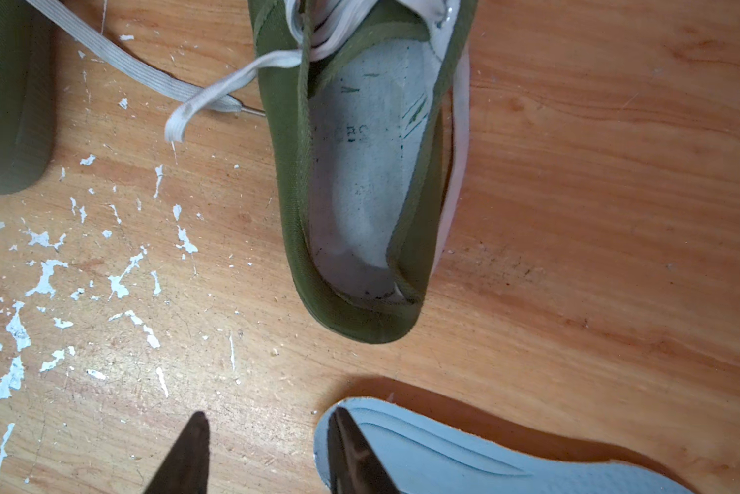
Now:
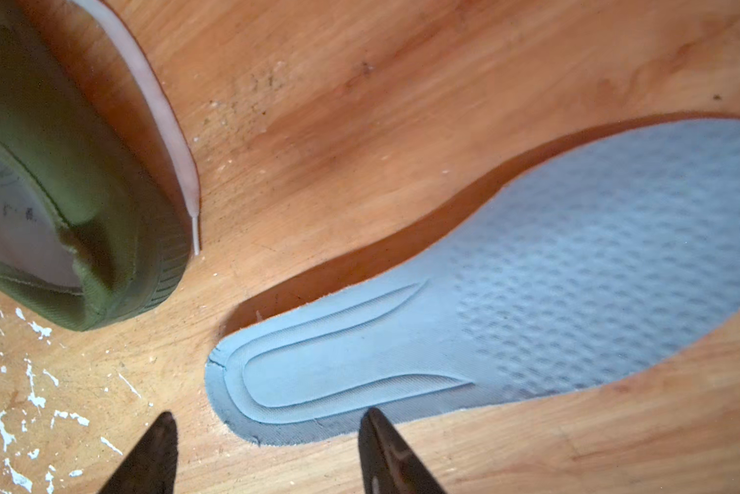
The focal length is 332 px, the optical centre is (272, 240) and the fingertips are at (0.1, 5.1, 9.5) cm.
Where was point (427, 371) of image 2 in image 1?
out of view
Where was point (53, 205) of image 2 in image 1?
[404, 240]
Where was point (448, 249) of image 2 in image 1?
[557, 469]
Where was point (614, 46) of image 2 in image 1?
[700, 436]
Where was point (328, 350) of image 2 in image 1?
[432, 464]
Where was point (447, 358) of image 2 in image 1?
out of view
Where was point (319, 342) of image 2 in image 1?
[431, 454]
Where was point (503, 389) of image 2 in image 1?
out of view
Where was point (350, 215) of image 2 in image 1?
[507, 392]
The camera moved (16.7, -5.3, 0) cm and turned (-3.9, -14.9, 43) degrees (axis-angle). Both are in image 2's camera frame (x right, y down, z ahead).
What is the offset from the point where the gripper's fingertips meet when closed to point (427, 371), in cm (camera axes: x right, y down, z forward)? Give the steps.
In image 1: out of view, so can't triangulate
Depth ≈ 15.4 cm
Right of the camera ≈ 7.2 cm
Down from the camera ≈ 5.7 cm
Offset = (right, down, depth) − fingertips = (7.2, 5.7, 15.4) − (0.1, 5.1, 9.5) = (7.1, 0.6, 5.9) cm
Between the fingers? no
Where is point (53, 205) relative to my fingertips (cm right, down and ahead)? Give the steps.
In image 1: (404, 240)
Lens distortion: small
Corrected for the turn = (404, 240) rotated by (3.9, 14.9, -43) degrees = (460, 79)
Parallax in x = 460 − 53 = 407 px
Pixels from centre = 460 − 272 = 188 px
Depth = (focal length × move right − pixels from centre × move ahead) / parallax = (332 × 16.7 − 188 × 0) / 407 = (5544.4 − 0) / 407 = 5544.4 / 407 = 13.6 cm
Right of the camera = (x − centre x) × depth / focal length = (53 − 272) × 13.6 / 332 = -9.0 cm
Down from the camera = (y − centre y) × depth / focal length = (205 − 240) × 13.6 / 332 = -1.4 cm
Offset = (right, down, depth) − fingertips = (-9.0, -1.4, 13.6) − (0.1, 5.1, 9.5) = (-9.1, -6.5, 4.1) cm
Between the fingers? no
